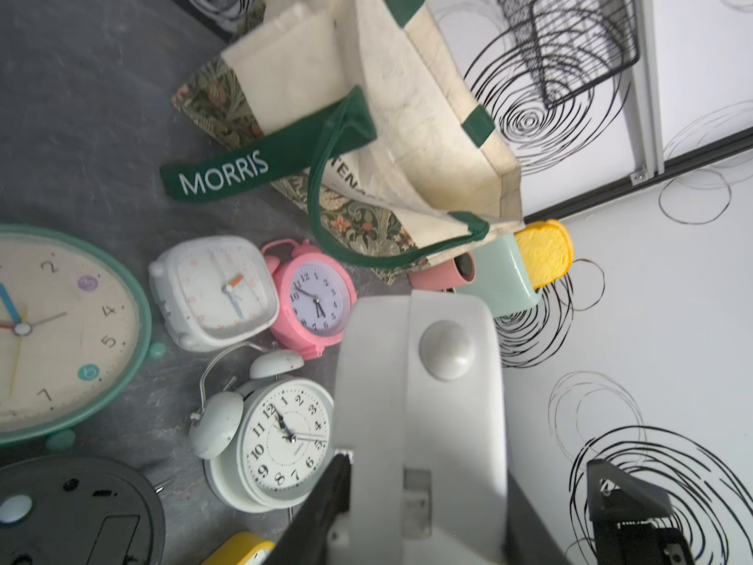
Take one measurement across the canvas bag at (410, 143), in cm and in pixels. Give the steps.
Actual size ≈ 34.1 cm
Edge pixels: (234, 76), (519, 185)
Apparent size = √((519 - 234)² + (185 - 76)²) = 305 px
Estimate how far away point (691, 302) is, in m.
0.645
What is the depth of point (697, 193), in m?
0.681
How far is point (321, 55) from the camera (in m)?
0.264
